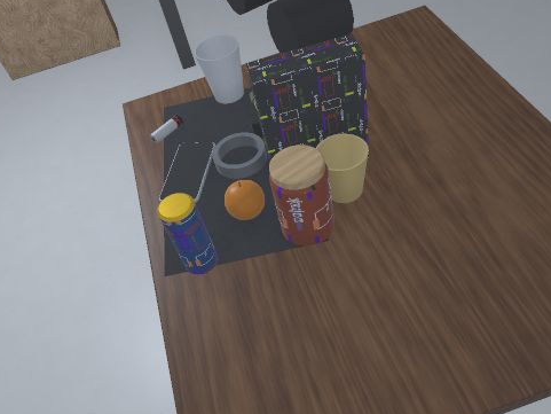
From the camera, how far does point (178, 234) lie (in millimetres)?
716

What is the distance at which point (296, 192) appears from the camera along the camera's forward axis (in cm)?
70.6

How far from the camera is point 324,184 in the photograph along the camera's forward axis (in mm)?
718

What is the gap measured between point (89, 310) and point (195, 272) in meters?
0.90

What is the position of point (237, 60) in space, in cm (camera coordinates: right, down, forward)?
(-7.2, -28.0, 102.6)

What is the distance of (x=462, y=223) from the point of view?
0.77m

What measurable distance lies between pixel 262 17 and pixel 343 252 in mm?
2019

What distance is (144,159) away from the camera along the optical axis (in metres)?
1.01

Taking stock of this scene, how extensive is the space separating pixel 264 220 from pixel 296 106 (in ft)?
0.61

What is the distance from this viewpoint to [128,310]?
1.52 metres

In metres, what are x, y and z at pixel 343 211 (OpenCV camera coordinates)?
(0.109, 0.008, 0.830)

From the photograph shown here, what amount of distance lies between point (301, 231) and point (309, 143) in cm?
16.4

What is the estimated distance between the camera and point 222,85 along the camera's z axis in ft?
3.42

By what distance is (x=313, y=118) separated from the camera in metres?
0.82
